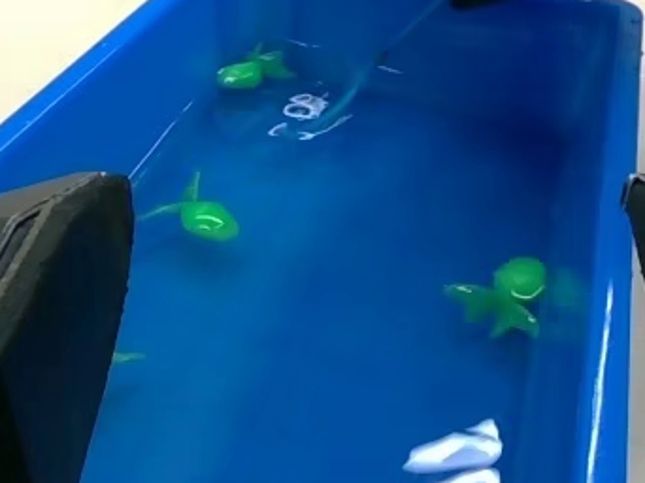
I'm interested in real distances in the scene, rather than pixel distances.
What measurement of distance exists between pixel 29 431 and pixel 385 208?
0.242 metres

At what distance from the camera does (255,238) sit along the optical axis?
0.280m

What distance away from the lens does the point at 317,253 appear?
0.905ft

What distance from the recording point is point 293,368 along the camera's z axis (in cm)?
23.6

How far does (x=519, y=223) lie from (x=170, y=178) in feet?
0.468

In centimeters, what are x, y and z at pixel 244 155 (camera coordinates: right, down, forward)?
(-3.5, -3.7, 32.0)

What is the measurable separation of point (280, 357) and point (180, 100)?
13.7 centimetres

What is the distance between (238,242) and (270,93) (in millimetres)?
106

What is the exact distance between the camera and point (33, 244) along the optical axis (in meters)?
0.068

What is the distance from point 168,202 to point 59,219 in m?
0.223

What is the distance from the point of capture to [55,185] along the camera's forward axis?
0.269 feet

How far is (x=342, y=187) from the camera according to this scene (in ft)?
1.008

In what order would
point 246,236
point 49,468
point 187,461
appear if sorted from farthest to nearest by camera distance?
point 246,236, point 187,461, point 49,468

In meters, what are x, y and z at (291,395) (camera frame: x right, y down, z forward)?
(-0.010, 0.047, 0.229)

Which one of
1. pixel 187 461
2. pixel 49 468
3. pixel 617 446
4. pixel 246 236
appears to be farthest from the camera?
pixel 246 236

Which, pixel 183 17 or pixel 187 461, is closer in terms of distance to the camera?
pixel 187 461

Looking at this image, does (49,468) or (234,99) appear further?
(234,99)

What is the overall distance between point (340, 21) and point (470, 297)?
150 millimetres

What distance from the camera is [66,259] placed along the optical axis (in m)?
0.071

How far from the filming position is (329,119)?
1.128ft

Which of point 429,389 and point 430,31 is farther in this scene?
point 430,31

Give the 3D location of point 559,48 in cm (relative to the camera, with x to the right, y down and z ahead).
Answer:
(9.7, -8.0, 30.2)

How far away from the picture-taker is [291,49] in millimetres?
352
